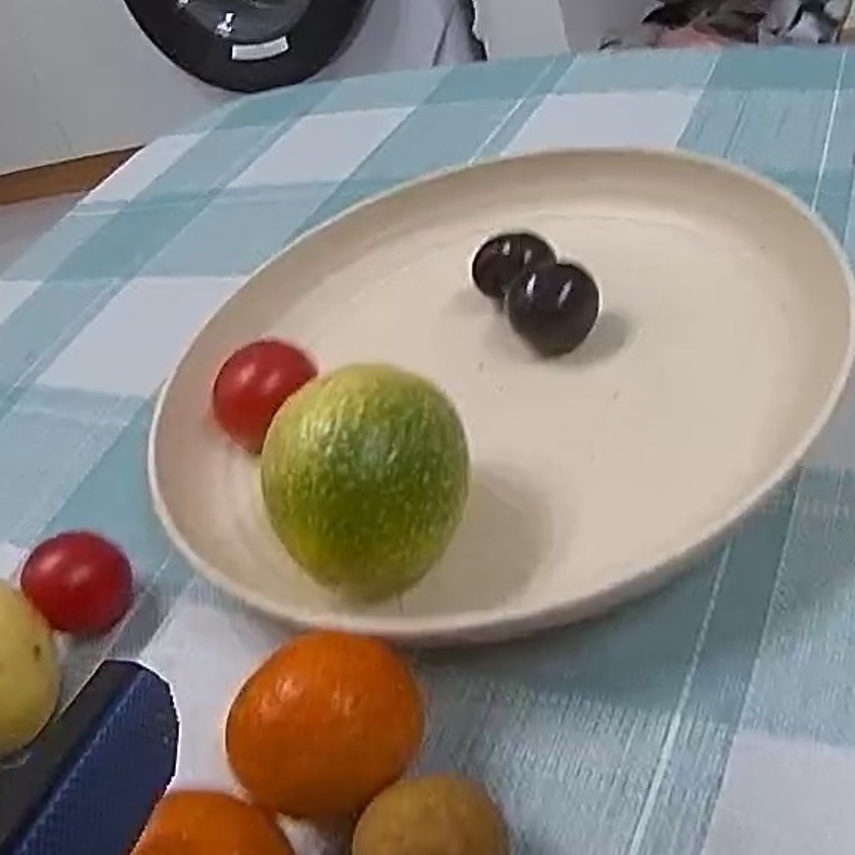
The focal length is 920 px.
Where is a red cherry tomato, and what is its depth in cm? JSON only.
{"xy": [256, 379], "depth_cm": 24.6}
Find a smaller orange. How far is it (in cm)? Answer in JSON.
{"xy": [331, 714], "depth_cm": 15.1}
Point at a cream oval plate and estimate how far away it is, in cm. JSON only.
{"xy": [612, 459], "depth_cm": 22.9}
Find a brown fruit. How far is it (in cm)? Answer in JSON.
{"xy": [431, 842], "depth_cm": 14.1}
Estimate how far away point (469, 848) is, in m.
0.14
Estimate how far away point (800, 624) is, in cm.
18.5
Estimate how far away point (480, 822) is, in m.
0.15
